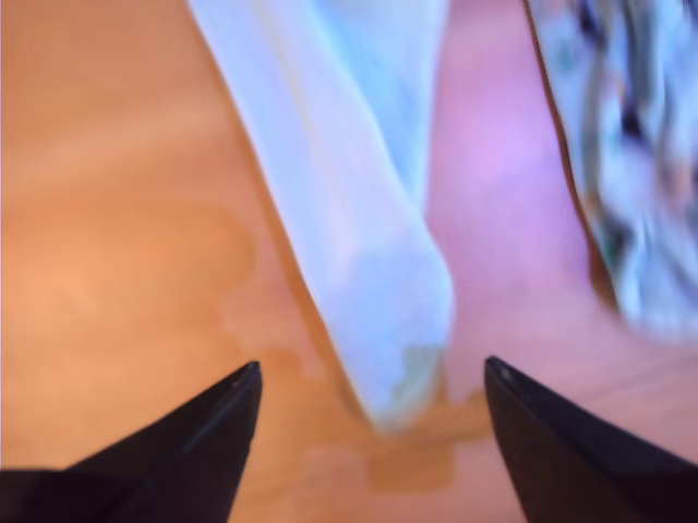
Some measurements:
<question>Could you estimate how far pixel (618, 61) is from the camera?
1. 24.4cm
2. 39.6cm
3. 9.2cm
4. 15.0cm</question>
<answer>4.</answer>
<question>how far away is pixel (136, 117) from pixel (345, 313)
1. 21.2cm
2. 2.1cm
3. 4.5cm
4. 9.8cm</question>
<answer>4.</answer>
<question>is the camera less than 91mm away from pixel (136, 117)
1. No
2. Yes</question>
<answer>1.</answer>
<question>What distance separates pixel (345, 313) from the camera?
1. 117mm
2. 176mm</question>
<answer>2.</answer>
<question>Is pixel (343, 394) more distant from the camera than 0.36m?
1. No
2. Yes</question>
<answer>1.</answer>
